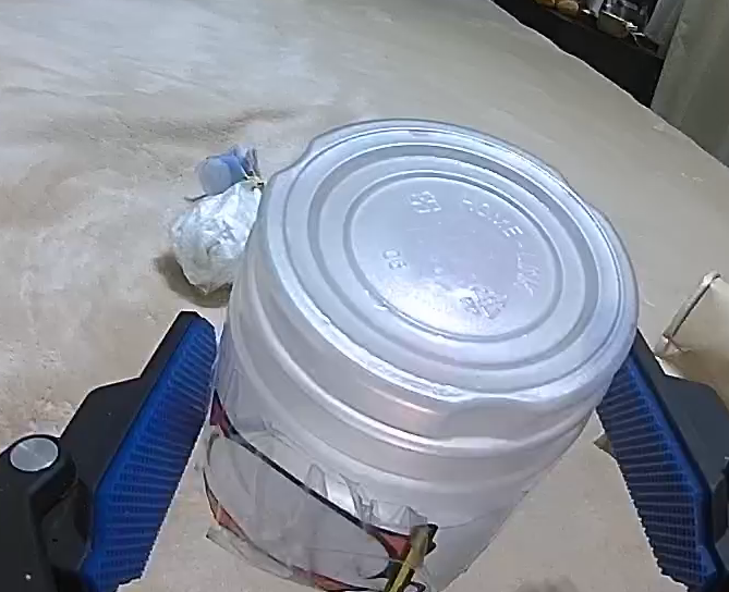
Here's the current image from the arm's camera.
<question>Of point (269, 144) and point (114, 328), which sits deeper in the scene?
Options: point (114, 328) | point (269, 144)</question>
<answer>point (269, 144)</answer>
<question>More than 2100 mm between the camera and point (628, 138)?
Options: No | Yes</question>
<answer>No</answer>
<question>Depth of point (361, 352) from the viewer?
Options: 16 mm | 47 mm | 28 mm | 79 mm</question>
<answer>79 mm</answer>
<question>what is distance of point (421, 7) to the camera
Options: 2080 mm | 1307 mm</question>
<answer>1307 mm</answer>
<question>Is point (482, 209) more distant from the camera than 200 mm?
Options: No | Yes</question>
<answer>No</answer>
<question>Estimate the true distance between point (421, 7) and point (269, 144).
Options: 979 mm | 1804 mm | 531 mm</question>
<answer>979 mm</answer>
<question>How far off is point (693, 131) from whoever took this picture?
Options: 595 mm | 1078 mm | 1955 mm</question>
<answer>1955 mm</answer>
